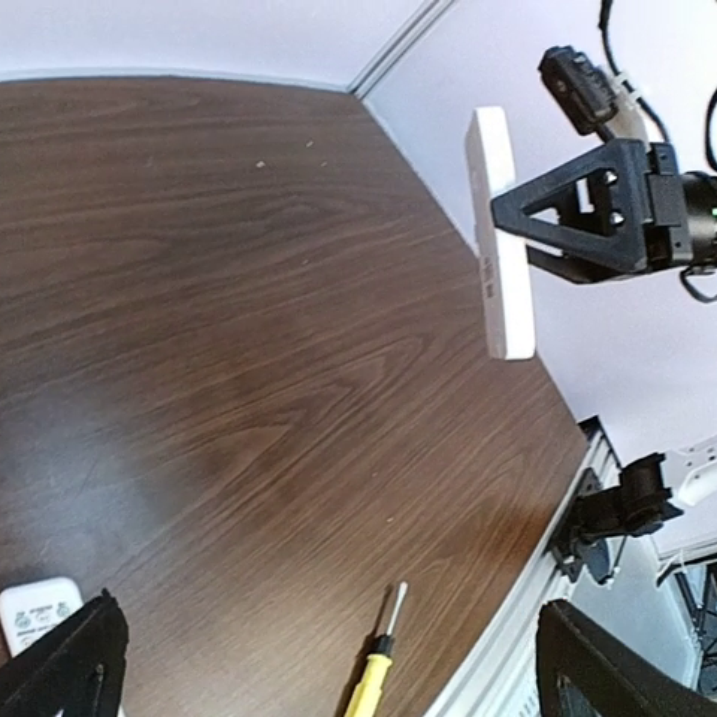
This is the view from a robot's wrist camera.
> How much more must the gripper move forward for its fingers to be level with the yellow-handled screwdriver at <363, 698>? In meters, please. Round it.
0.13 m
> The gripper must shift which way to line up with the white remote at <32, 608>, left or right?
left
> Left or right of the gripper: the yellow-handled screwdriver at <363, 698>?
right
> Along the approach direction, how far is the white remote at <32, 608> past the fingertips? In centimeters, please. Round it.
8 cm
